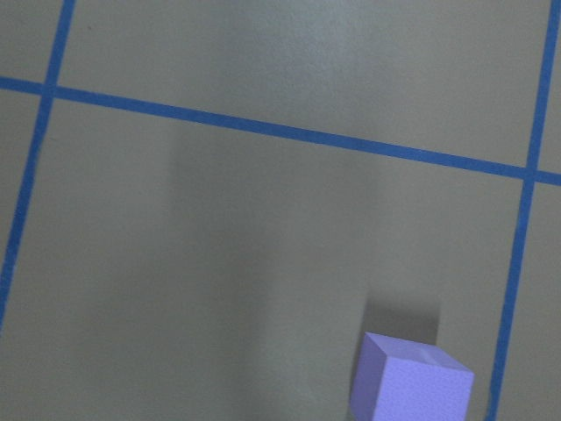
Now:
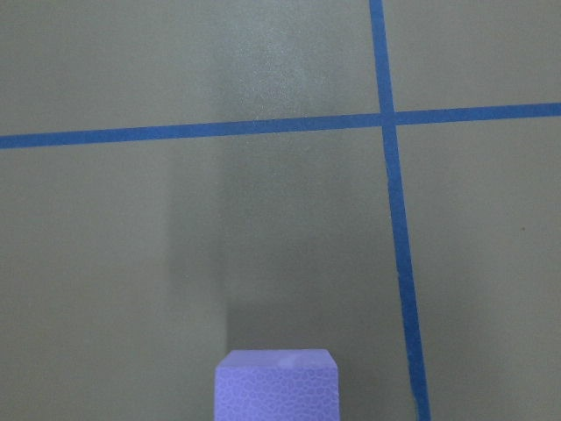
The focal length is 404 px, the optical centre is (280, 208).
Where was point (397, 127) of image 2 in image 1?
[535, 183]
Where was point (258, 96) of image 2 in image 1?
[428, 126]
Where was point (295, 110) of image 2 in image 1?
[457, 147]
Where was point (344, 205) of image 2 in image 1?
[477, 238]
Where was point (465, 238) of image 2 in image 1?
out of view
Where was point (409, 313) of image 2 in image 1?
[504, 333]
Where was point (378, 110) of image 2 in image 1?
[524, 165]
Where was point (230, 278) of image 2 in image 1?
[374, 275]
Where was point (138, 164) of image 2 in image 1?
[316, 162]
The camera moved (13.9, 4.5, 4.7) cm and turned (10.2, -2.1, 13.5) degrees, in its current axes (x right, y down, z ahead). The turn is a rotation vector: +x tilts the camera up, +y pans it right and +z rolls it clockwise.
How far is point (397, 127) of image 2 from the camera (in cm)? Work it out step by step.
Match in image 1: (535, 183)
Lens distortion: small
Corrected for the turn = (535, 183) rotated by (-10.2, 2.1, -13.5) degrees = (549, 193)
Disparity in x = 549 - 397 = 152 px
Pixels from centre = 549 - 280 = 269 px
Depth = (focal length · move right - pixels from centre · move ahead) / disparity = (404 · 13.9 - 269 · 4.7) / 152 = (5615.6 - 1264.3) / 152 = 4351.3 / 152 = 28.6 cm
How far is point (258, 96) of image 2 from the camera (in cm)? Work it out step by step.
Match in image 1: (428, 126)
Lens distortion: small
Corrected for the turn = (428, 126) rotated by (-10.2, 2.1, -13.5) degrees = (426, 164)
Disparity in x = 426 - 258 = 168 px
Pixels from centre = 426 - 280 = 146 px
Depth = (focal length · move right - pixels from centre · move ahead) / disparity = (404 · 13.9 - 146 · 4.7) / 168 = (5615.6 - 686.2) / 168 = 4929.4 / 168 = 29.3 cm
